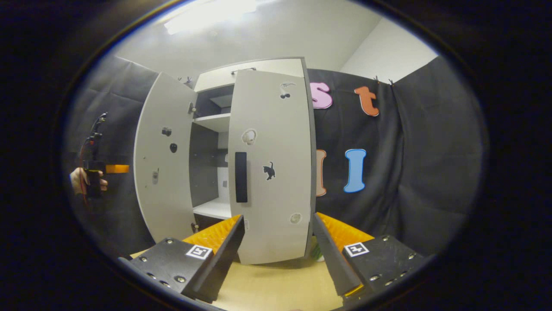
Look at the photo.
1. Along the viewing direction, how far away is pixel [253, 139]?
approx. 15.8 in
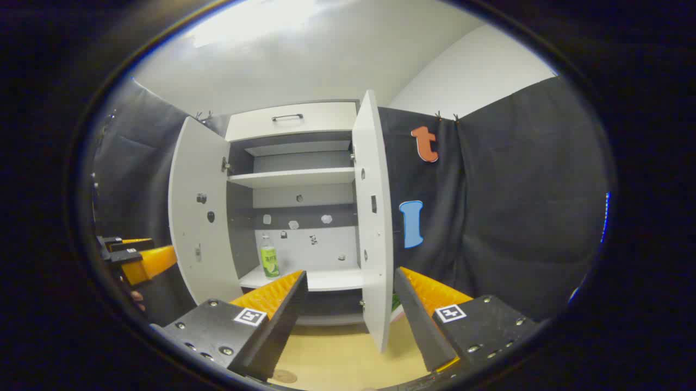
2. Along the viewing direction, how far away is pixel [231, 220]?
approx. 21.1 in
